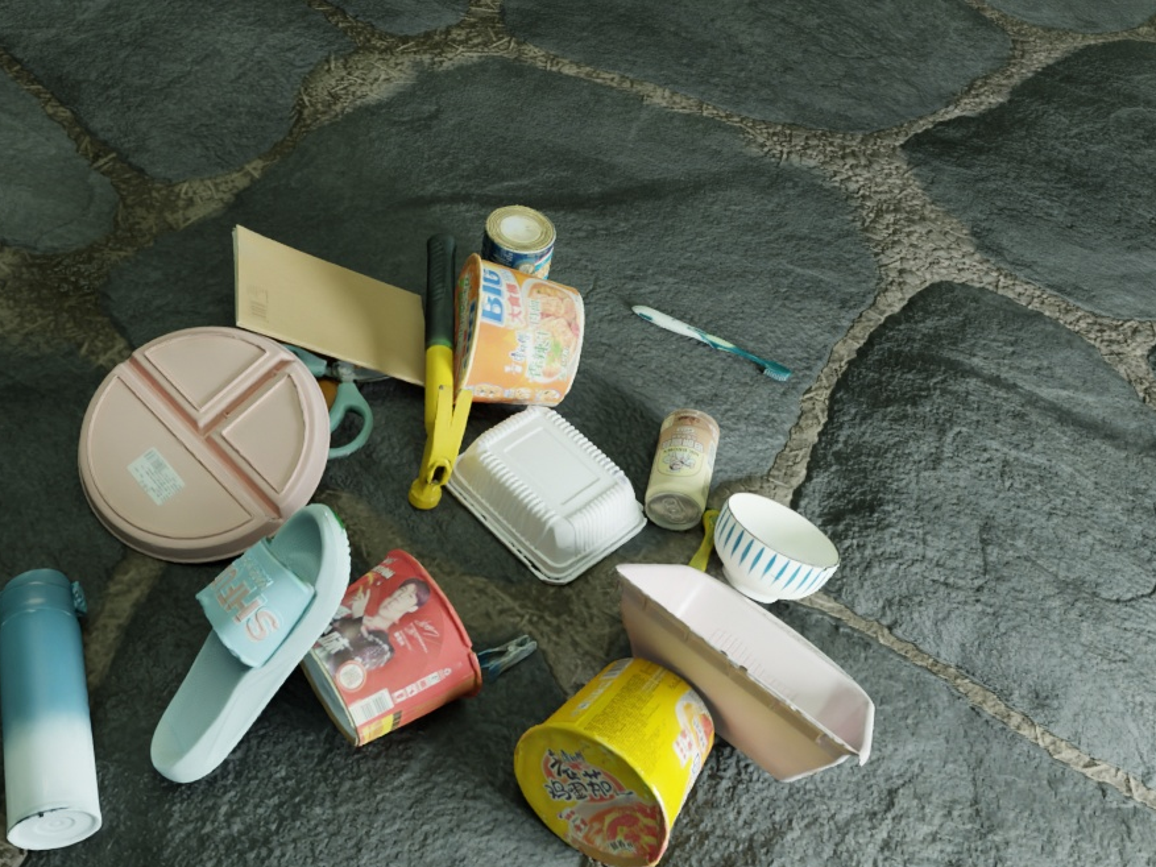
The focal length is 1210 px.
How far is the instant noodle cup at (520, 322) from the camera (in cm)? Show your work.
Opposite edges: (477, 255), (478, 402)
Physical span ≈ 14.7 cm
Span in pixels = √((478 - 477)² + (402 - 255)²) = 147 px
Distance from the camera = focal length × physical span / span in pixels = 1210 × 14.7 / 147 = 121.0 cm
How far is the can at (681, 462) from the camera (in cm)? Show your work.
Opposite edges: (697, 410), (669, 530)
Physical span ≈ 12.1 cm
Span in pixels = √((697 - 669)² + (530 - 410)²) = 123 px
Distance from the camera = focal length × physical span / span in pixels = 1210 × 12.1 / 123 = 119.0 cm
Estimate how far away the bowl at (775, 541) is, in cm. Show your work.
Opposite edges: (716, 551), (837, 551)
Physical span ≈ 11.3 cm
Span in pixels = 837 - 716 = 121 px
Distance from the camera = focal length × physical span / span in pixels = 1210 × 11.3 / 121 = 113.0 cm
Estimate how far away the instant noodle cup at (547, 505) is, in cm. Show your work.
Opposite edges: (484, 432), (611, 554)
Physical span ≈ 16.7 cm
Span in pixels = √((611 - 484)² + (554 - 432)²) = 176 px
Distance from the camera = focal length × physical span / span in pixels = 1210 × 16.7 / 176 = 114.8 cm
